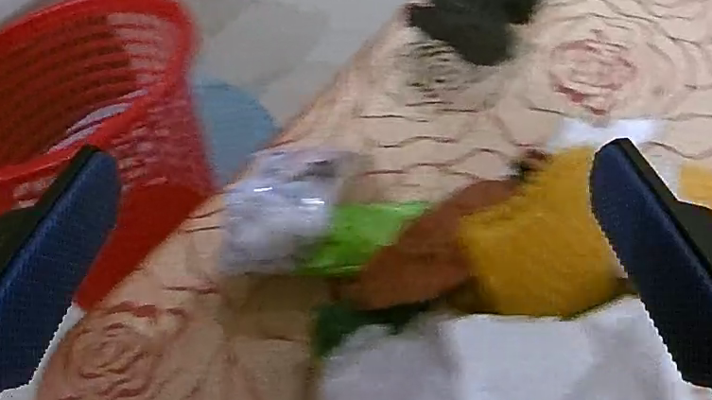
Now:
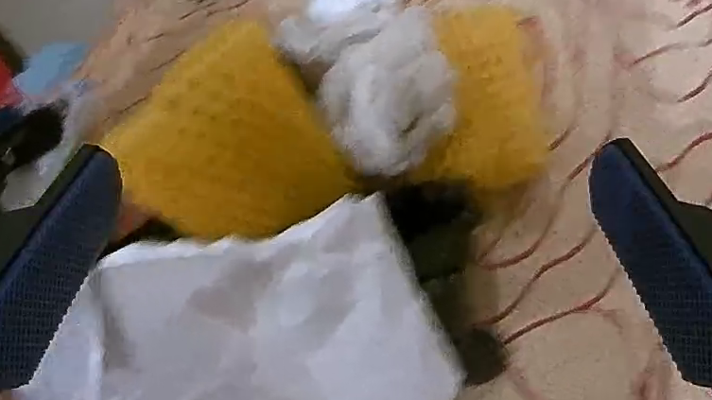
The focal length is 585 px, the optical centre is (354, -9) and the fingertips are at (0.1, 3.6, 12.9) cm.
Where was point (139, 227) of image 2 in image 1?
[448, 290]
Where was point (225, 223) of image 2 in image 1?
[539, 303]
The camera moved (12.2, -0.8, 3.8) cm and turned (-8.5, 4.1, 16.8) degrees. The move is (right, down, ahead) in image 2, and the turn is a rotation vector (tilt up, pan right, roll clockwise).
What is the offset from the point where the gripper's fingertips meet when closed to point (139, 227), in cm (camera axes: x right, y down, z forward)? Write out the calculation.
Match in image 1: (448, 290)
Lens distortion: too large to triangulate
Depth: about 18.5 cm
Right of the camera: about -7.6 cm
Down from the camera: about 8.4 cm
Offset = (right, down, depth) - fingertips = (-7.6, 8.4, 18.5) - (0.1, 3.6, 12.9) = (-7.7, 4.8, 5.6) cm
If I closed now, would that point be between the fingertips? no
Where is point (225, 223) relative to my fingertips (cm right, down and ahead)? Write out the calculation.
Match in image 1: (539, 303)
Lens distortion: too large to triangulate
Depth: about 16.9 cm
Right of the camera: about -4.0 cm
Down from the camera: about 7.2 cm
Offset = (right, down, depth) - fingertips = (-4.0, 7.2, 16.9) - (0.1, 3.6, 12.9) = (-4.1, 3.6, 4.0) cm
If I closed now, would that point be between the fingertips? no
